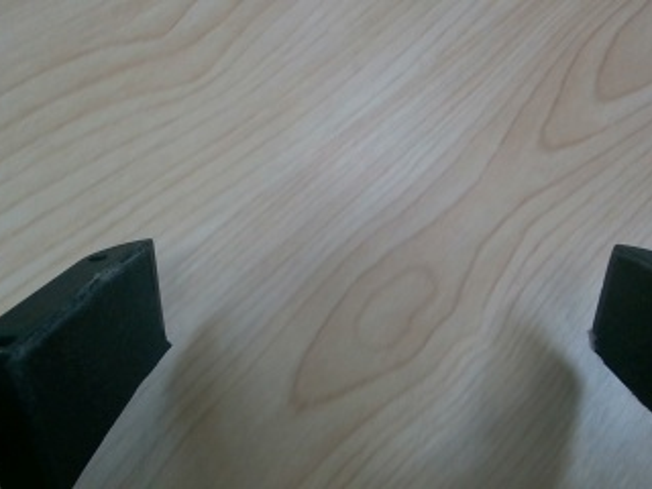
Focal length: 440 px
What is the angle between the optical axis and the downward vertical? Approx. 25°
